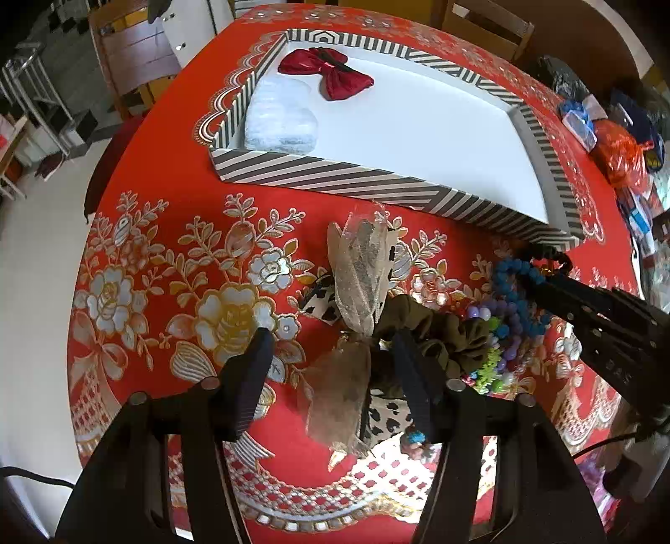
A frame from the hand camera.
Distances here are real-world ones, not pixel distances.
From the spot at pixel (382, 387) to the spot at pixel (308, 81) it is 10.7 inches.
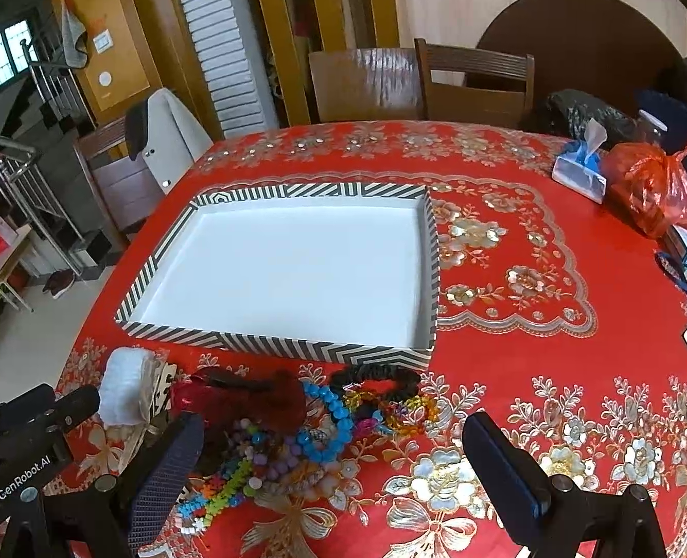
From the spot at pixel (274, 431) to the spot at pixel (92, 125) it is 136.6 inches.
